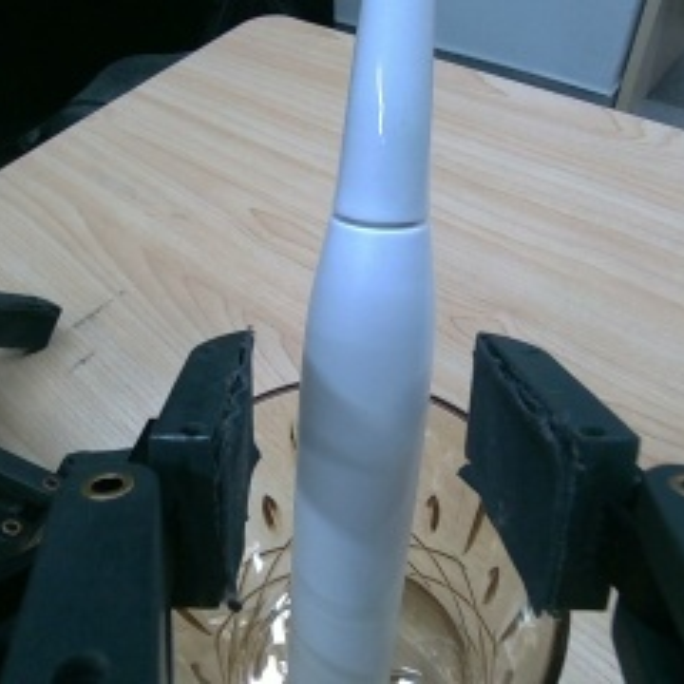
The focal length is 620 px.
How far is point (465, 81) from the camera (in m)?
0.385
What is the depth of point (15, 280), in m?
0.313
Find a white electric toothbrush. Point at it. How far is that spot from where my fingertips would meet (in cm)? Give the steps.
Where the fingertips would meet: pixel (358, 377), depth ≈ 11.2 cm
White electric toothbrush: pixel (366, 351), depth ≈ 8.6 cm
Forward = object depth − fingertip depth = 8.6 − 11.2 = -2.6 cm
Right of the fingertips ≈ -0.1 cm
Down from the fingertips ≈ -0.5 cm
Total distance = √(forward² + right² + down²) = √((-2.6)² + (-0.1)² + (-0.5)²) = 2.6 cm
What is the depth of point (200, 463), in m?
0.071
